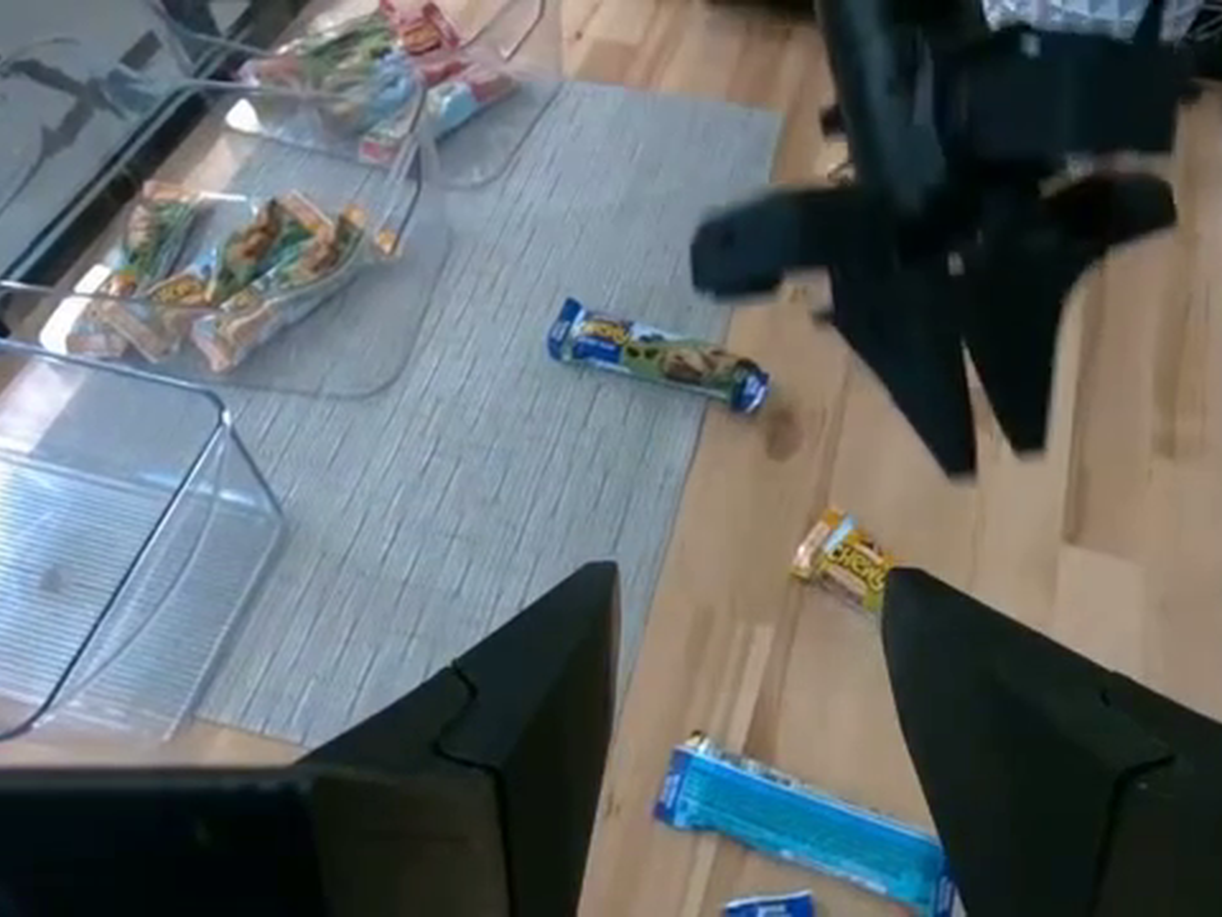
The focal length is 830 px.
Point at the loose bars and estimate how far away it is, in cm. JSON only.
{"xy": [793, 821], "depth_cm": 35.6}
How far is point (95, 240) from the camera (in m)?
0.539
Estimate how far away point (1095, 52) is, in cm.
23.1
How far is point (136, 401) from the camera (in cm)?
47.6
